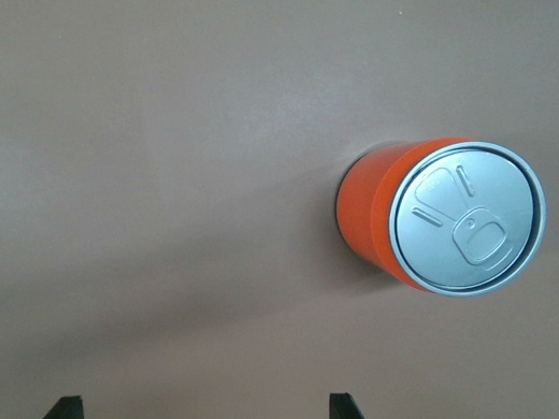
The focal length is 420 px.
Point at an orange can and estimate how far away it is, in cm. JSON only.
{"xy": [445, 212], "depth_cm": 44.0}
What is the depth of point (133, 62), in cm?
59.7
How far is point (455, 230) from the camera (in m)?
0.444
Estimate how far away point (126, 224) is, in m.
0.644
